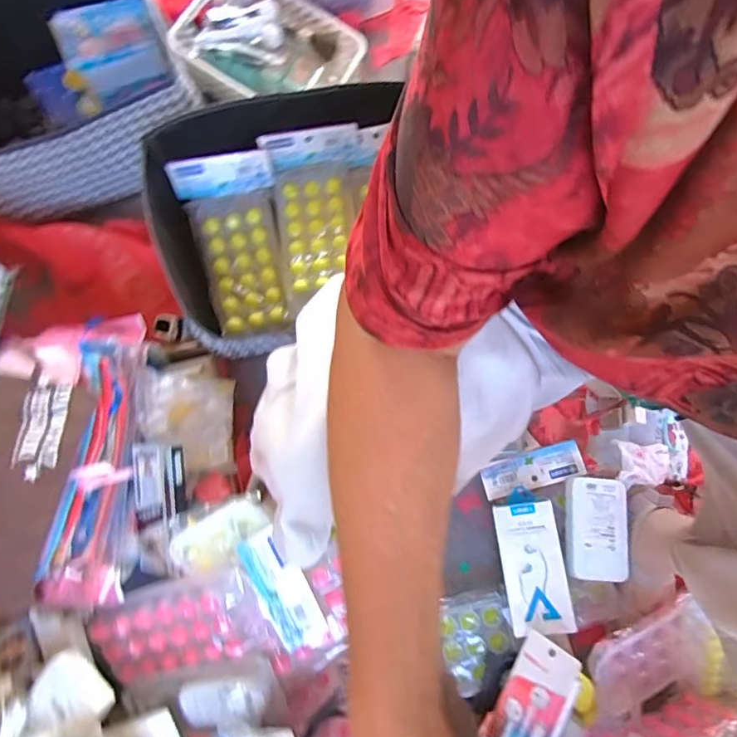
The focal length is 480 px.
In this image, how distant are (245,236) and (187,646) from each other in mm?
578

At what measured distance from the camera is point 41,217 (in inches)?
32.17

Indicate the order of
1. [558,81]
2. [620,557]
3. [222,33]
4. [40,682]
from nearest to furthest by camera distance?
[558,81] < [40,682] < [620,557] < [222,33]

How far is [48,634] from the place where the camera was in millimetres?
596

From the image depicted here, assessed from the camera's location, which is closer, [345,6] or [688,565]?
[688,565]

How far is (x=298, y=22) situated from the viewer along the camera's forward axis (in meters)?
0.85

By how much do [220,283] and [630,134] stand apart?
27.28 inches

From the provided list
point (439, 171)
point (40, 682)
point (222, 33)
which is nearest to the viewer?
point (439, 171)

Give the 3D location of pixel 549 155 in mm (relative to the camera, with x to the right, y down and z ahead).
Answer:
(53, -61, 139)

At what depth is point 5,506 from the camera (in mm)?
548

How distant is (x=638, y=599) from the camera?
2.068 ft

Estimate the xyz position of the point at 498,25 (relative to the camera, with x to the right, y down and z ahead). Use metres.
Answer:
(0.033, -0.086, 0.124)

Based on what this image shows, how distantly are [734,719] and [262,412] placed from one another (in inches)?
26.33

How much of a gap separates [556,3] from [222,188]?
0.74 meters

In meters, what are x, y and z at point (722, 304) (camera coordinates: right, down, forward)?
(0.131, -0.023, 0.173)

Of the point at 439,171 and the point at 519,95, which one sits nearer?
the point at 519,95

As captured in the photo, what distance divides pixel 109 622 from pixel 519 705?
1.715ft

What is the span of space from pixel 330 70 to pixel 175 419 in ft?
1.99

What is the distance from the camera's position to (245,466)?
27.30 inches

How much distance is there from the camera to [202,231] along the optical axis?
0.75 metres

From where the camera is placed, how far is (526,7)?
0.12m

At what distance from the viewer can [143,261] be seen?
0.80m
